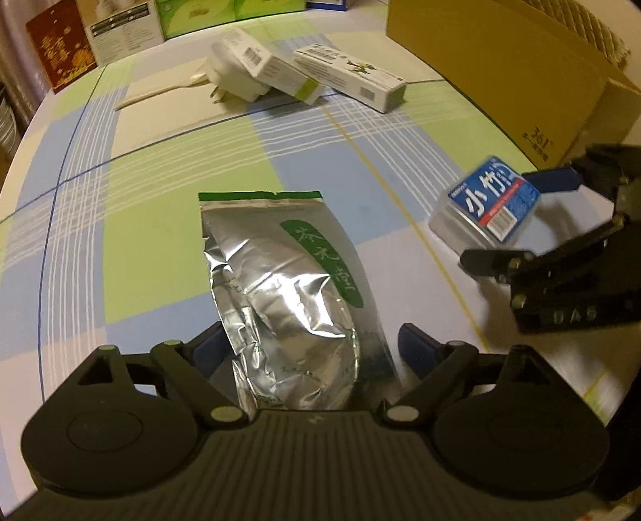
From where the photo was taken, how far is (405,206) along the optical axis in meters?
0.206

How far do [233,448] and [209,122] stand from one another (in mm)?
277

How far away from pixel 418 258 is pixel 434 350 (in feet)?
0.285

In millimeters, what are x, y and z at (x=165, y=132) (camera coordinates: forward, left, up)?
(245, 150, 123)

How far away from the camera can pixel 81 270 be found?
175 millimetres

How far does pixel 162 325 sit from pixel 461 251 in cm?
19.3

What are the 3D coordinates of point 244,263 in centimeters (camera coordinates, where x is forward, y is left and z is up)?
(13.4, 3.5, -0.1)

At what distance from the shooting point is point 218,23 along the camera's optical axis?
1.266 feet

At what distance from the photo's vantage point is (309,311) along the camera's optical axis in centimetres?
12.2

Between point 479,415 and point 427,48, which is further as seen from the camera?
point 427,48

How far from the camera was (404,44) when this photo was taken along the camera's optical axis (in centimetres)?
34.3

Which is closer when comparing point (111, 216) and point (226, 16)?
point (111, 216)

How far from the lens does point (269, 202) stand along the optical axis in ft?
0.521

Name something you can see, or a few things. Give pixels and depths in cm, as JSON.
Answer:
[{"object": "white plug adapter", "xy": [237, 73], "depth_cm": 21.9}, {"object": "silver foil pouch", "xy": [280, 281], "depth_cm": 12.9}, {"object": "floss-pick box", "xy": [488, 199], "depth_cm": 17.0}]

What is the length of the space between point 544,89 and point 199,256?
32.0 centimetres

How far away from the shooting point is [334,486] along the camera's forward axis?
0.041 metres

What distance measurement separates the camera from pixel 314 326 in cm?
12.0

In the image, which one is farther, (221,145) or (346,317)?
(221,145)
